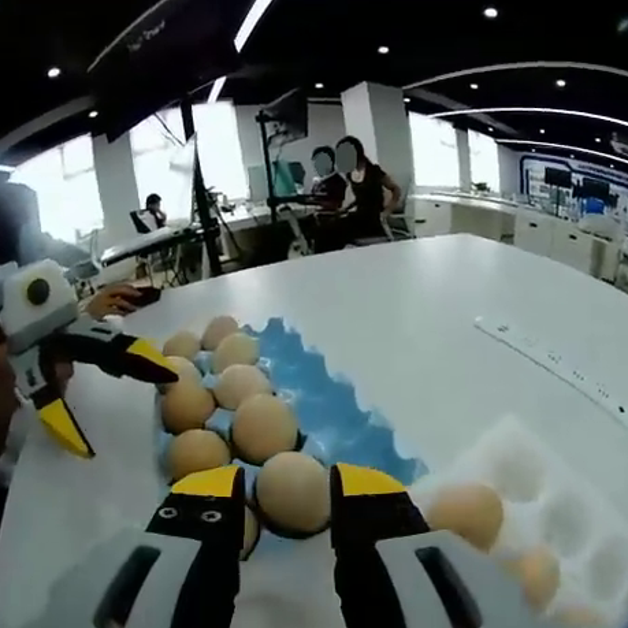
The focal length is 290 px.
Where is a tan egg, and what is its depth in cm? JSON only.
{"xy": [264, 423], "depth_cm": 16.3}
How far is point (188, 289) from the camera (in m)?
0.588
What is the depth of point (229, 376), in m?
0.200
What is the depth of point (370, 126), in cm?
316.6
